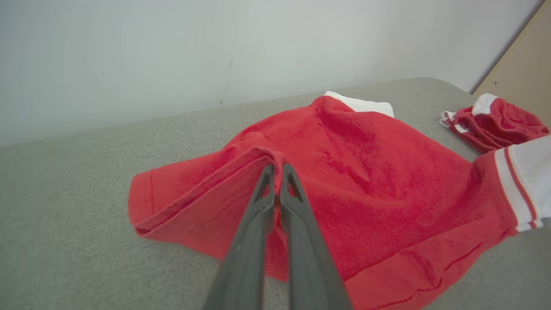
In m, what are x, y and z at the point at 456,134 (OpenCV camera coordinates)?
(0.309, -0.024, 0.339)

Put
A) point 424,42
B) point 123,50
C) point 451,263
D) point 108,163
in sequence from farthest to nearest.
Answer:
point 424,42 → point 123,50 → point 108,163 → point 451,263

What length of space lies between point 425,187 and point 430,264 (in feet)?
0.273

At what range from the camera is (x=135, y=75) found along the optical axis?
0.388m

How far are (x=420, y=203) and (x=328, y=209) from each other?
9.6 cm

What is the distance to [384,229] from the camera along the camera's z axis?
0.191 meters

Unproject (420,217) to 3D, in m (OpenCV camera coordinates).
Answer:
(0.142, 0.066, 0.197)

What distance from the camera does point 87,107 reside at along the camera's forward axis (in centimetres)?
38.8

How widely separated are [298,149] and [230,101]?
312mm

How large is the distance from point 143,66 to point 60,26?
124 mm

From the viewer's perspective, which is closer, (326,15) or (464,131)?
(464,131)

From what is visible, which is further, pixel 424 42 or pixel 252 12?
pixel 424 42

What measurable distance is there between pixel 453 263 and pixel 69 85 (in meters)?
0.571

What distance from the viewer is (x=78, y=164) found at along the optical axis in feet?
0.749

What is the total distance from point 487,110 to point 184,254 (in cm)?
47.9

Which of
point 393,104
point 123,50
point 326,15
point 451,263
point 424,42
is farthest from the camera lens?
point 424,42

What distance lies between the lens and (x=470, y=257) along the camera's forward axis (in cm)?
15.8

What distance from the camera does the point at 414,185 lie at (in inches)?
8.41

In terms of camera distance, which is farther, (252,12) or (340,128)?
(252,12)

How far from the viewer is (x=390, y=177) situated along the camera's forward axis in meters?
0.220

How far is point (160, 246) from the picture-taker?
0.171m

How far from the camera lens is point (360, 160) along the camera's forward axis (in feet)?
0.790

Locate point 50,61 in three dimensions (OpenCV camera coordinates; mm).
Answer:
(-358, -142, 318)
